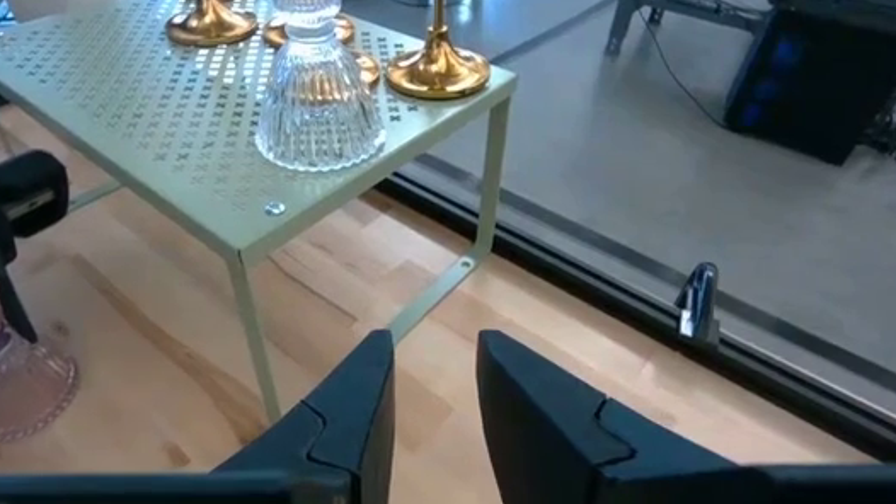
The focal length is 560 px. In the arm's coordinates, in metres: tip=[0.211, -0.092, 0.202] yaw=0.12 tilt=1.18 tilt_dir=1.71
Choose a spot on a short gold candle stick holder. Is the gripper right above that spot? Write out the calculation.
Short gold candle stick holder: at (205, 28)
Where the gripper would land: below the picture
Gap right in the picture ≈ -0.148 m
Gap up in the picture ≈ 0.332 m
Picture right, in the arm's axes = (cos(yaw), sin(yaw)) = (cos(0.12), sin(0.12)) = (0.993, 0.120)
Picture up, in the arm's axes = (-sin(yaw), cos(yaw)) = (-0.120, 0.993)
Move = gap right × picture right + gap up × picture up = -0.148 × (0.993, 0.120) + 0.332 × (-0.120, 0.993) = (-0.187, 0.312) m
Goal = tip + move = (0.211, -0.092) + (-0.187, 0.312) = (0.024, 0.220) m
Distance to move = √((-0.187)² + 0.312²) = 0.364 m
Lined up (within 0.02 m)? 0.364 ≥ 0.02, so no
